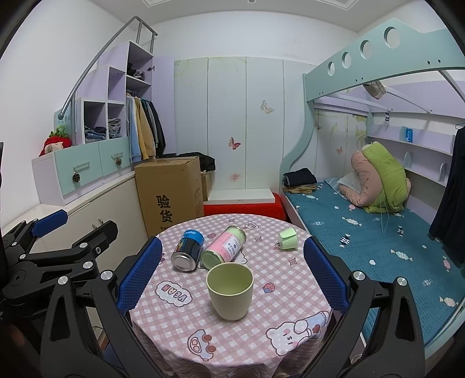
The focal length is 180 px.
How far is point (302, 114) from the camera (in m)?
1.72
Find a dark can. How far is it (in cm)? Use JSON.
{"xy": [187, 250], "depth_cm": 41.1}
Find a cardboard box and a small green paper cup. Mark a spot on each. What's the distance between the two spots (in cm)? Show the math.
Cardboard box: at (171, 192), depth ≈ 123.6 cm
Small green paper cup: at (288, 239), depth ≈ 46.8 cm
Difference across the image ≈ 60.4 cm
Depth difference = 123.6 - 46.8 = 76.8 cm
Straight-line distance = √(difference across the image² + depth difference²) = √(60.4² + 76.8²) = 97.7 cm
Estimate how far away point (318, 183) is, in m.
1.90
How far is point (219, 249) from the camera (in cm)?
41.1
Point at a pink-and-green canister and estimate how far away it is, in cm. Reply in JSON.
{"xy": [224, 247], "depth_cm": 42.1}
